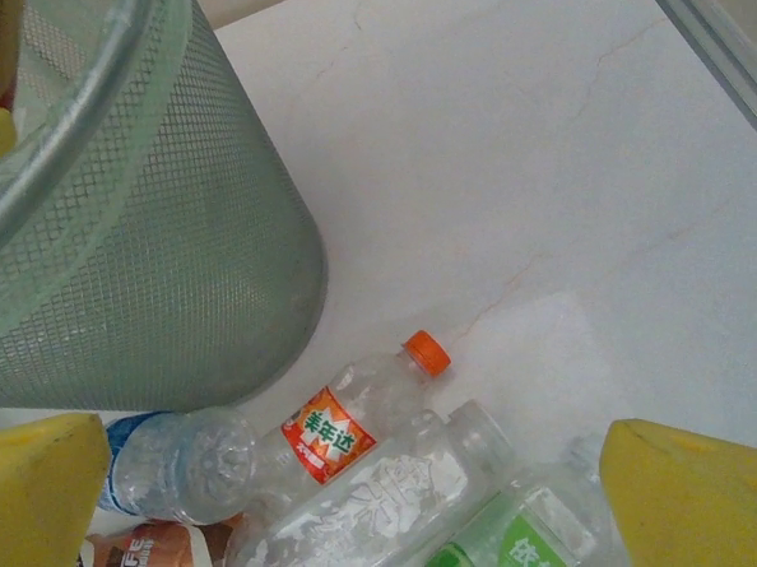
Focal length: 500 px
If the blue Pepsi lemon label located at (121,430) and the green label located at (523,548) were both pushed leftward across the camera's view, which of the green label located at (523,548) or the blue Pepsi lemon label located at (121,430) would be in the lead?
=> the blue Pepsi lemon label
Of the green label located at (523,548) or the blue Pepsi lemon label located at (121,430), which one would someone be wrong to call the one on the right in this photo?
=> the blue Pepsi lemon label
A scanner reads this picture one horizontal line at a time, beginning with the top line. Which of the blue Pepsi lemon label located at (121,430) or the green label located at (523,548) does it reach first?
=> the blue Pepsi lemon label
